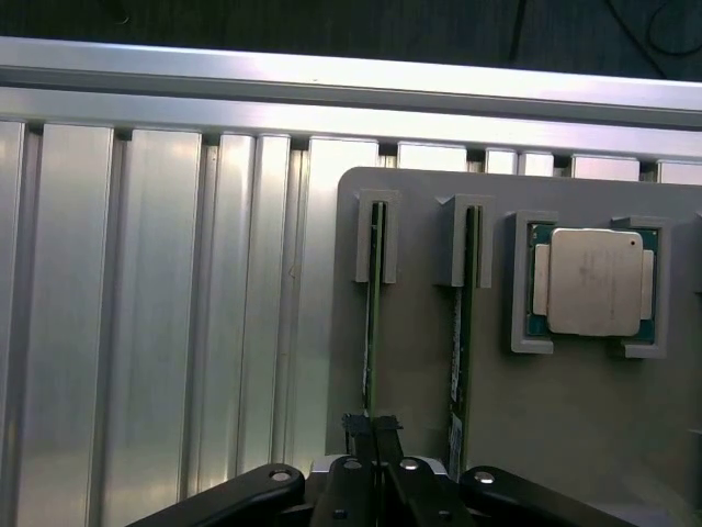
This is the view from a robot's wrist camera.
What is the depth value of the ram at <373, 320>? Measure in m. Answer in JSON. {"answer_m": 0.167}
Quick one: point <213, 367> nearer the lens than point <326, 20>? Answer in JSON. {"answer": true}
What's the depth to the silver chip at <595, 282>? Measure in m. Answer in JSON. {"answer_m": 0.172}
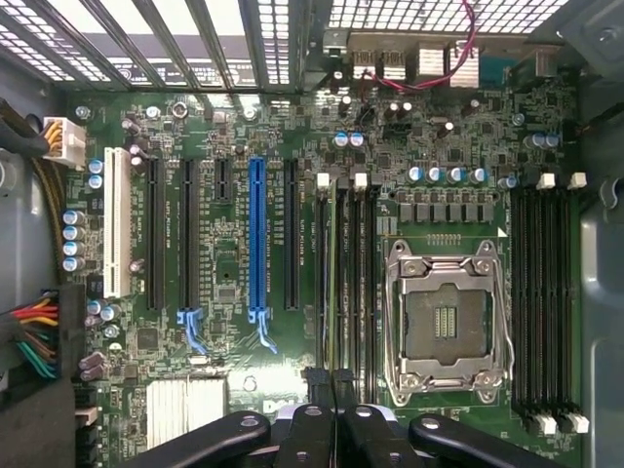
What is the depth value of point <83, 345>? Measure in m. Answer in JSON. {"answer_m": 0.225}
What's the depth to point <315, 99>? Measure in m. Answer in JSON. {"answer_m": 0.239}
